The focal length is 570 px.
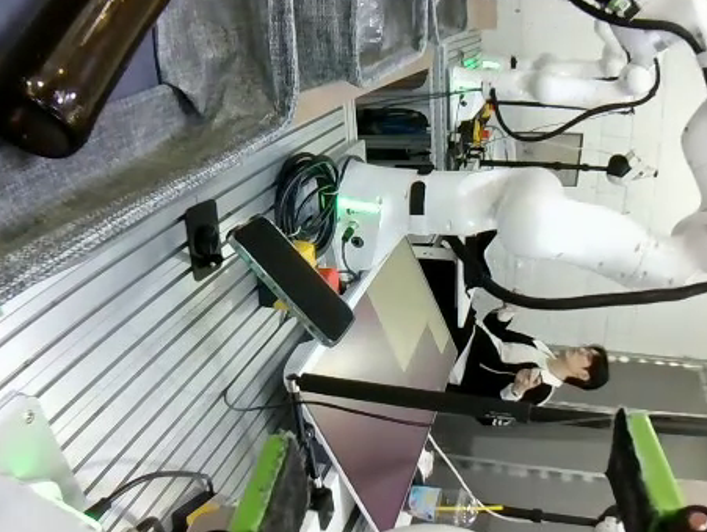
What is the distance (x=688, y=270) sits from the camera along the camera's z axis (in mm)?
791

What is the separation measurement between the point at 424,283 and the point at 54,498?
1.037 m

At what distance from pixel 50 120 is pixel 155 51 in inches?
5.30

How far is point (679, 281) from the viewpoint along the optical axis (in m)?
0.803

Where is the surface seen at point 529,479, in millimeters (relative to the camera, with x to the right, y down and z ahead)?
(992, 1197, 2949)

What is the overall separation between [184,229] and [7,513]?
1.175ft

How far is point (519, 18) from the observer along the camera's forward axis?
2.861m

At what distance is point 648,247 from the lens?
813 mm

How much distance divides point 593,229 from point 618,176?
1476 mm

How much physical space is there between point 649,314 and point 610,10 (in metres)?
3.080

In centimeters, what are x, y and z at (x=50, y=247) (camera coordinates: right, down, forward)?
(-11.0, -0.8, 18.7)

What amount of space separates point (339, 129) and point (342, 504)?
641 millimetres

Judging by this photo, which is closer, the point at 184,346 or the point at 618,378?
the point at 184,346

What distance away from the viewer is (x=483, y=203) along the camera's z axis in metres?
0.909

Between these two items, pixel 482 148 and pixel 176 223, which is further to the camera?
pixel 482 148

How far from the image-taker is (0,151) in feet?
0.751

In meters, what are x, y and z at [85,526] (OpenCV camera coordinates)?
(-0.195, 0.186, 0.349)

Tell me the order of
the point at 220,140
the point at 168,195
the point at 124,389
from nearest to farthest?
the point at 168,195 → the point at 220,140 → the point at 124,389

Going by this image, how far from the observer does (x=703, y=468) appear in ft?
8.900

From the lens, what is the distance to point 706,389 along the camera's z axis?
3.174 meters

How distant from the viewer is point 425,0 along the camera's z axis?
61.0 cm

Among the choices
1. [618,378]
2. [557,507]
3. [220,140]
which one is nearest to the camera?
[220,140]

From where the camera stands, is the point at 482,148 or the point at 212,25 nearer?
the point at 212,25
